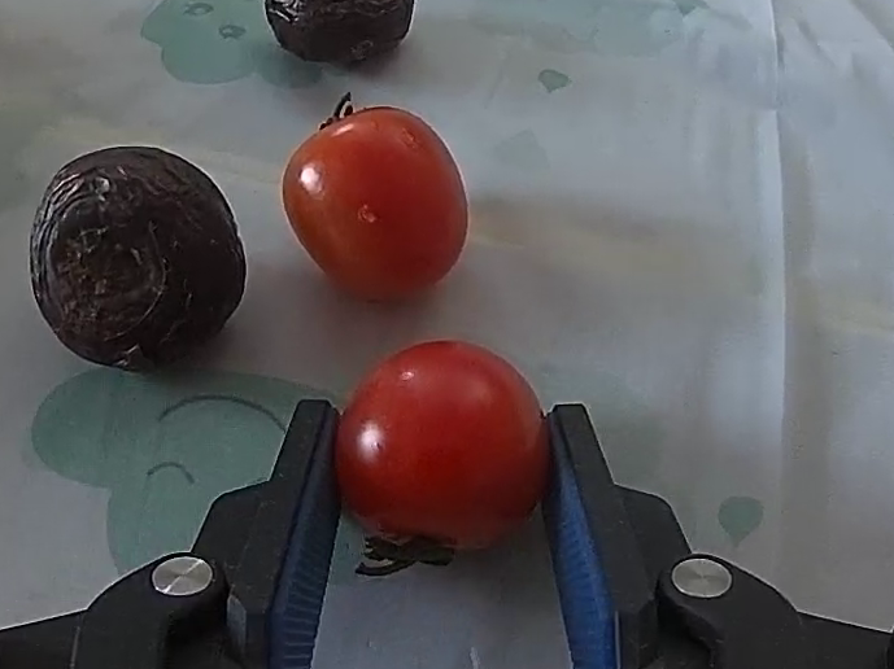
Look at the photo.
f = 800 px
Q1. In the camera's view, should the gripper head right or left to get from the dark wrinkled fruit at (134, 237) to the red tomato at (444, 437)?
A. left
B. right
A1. B

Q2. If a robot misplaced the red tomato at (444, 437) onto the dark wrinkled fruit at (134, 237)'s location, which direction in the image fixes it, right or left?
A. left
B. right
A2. B

